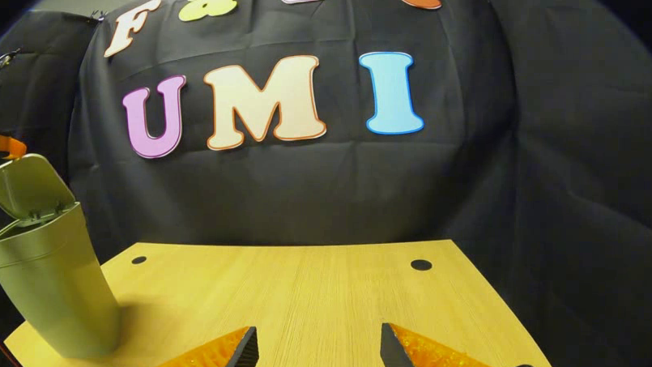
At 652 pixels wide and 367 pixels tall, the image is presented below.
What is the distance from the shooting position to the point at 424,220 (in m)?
0.751

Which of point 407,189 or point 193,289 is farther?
point 407,189

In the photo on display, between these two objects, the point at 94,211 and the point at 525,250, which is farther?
the point at 94,211

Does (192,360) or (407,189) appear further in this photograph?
(407,189)

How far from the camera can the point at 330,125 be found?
72.7cm

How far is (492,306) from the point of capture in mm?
401

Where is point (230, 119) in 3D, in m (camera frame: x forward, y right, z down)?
(0.738, -0.274, -0.225)

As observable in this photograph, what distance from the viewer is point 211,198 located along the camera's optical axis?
30.29 inches

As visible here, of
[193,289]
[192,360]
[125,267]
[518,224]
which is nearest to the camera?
[192,360]

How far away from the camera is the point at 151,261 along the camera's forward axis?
25.05 inches

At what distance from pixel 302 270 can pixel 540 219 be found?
0.723 metres

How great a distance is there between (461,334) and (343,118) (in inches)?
25.25

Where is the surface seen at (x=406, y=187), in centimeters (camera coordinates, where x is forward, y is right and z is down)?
(73.8, 23.0, 0.6)

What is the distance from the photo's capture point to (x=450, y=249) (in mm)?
696

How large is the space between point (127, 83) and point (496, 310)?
131.1 cm

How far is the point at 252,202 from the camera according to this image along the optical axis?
2.513ft

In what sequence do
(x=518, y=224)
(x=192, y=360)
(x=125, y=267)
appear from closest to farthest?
(x=192, y=360), (x=125, y=267), (x=518, y=224)

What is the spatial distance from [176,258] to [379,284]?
0.576 meters

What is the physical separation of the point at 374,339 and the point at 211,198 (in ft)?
2.120

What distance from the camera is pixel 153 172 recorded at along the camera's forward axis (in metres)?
0.762

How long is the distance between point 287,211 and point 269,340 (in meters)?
0.460

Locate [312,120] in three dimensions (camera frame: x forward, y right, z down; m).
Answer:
(0.731, -0.035, -0.203)

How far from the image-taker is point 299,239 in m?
0.777
